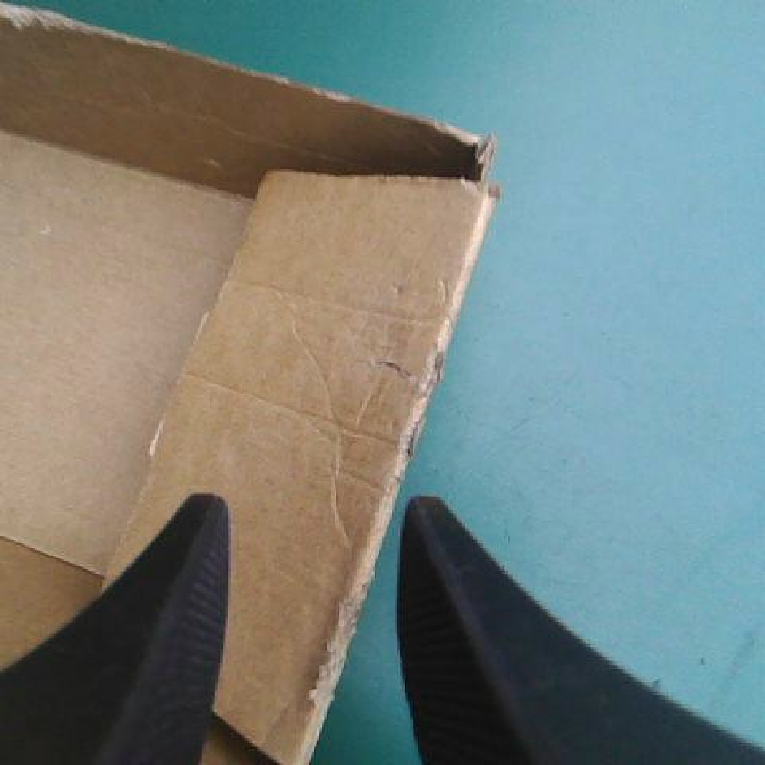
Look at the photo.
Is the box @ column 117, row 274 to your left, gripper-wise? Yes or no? Yes
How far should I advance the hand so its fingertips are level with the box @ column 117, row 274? 23.1 cm or so.
